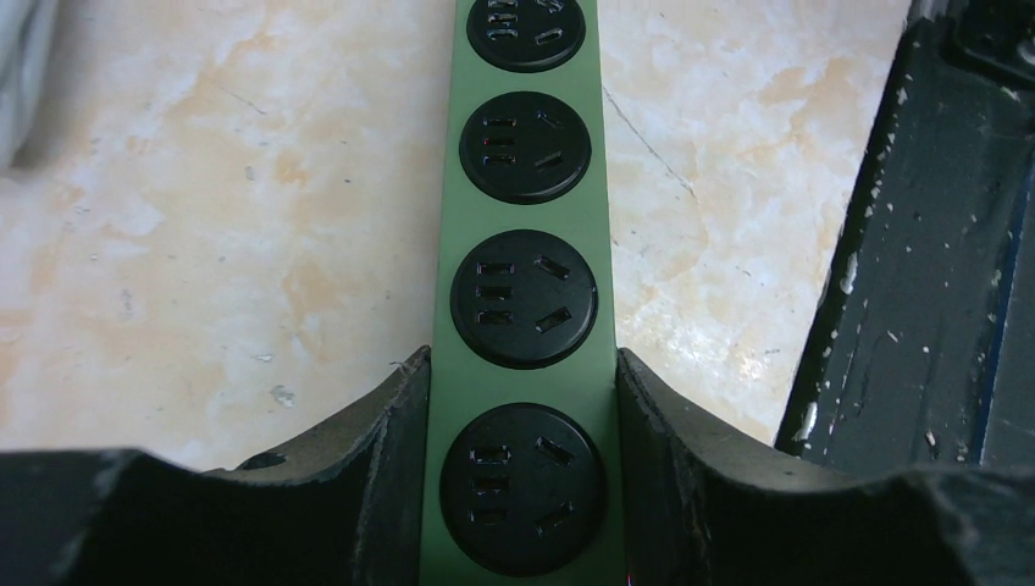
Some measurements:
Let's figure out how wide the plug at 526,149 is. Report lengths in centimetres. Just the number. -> 3.6
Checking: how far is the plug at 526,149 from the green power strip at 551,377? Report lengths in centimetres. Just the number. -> 6.3
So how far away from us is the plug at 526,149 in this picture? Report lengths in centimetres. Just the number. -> 14.4
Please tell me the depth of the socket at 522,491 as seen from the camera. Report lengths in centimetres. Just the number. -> 11.4
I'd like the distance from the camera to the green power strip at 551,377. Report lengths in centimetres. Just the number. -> 12.5
